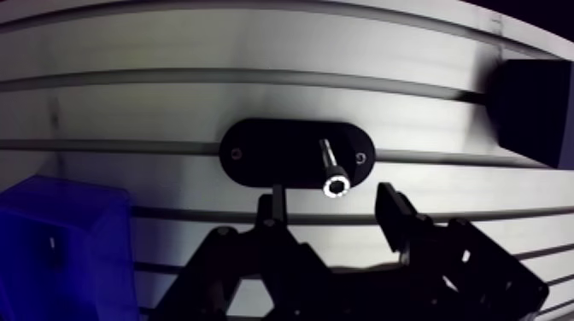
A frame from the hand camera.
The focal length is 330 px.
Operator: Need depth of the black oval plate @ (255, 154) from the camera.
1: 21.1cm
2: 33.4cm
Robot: 1
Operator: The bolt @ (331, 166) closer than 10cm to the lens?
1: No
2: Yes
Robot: 1
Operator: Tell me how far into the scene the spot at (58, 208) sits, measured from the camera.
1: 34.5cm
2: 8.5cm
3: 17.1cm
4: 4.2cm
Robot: 3
